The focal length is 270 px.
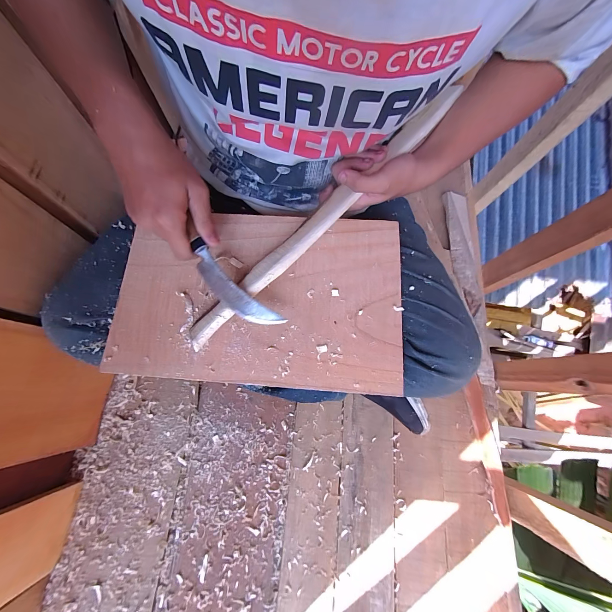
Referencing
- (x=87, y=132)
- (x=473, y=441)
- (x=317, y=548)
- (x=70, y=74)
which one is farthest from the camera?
(x=473, y=441)

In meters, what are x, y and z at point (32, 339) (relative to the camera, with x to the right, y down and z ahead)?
(-0.339, 0.042, 0.337)

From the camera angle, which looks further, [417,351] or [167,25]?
[417,351]

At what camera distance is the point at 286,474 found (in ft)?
1.518

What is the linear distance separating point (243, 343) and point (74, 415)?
32.0 cm

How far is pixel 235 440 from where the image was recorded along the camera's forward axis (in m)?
0.477

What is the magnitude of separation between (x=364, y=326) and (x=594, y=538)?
1.250 feet

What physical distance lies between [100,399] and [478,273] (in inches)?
29.63

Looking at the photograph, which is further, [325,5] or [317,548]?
[317,548]

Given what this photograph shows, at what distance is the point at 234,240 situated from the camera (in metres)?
0.333

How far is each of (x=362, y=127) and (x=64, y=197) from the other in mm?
400

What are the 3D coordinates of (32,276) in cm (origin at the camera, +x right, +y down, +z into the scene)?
(-33.7, -3.7, 33.5)

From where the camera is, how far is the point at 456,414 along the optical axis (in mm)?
498

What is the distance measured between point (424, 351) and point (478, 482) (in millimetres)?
336

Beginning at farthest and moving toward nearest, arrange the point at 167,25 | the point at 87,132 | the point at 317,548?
the point at 317,548, the point at 87,132, the point at 167,25

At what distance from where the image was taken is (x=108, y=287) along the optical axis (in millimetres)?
339

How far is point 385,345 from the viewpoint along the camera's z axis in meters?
0.297

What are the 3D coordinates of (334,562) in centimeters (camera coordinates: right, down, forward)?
(4.5, 40.6, 43.0)

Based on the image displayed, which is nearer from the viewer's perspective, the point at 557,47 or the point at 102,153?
the point at 557,47

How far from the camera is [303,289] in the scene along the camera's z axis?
315 millimetres

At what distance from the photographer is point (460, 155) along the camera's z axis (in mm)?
323

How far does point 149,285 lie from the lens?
32.4 cm

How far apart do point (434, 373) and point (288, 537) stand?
1.195 feet
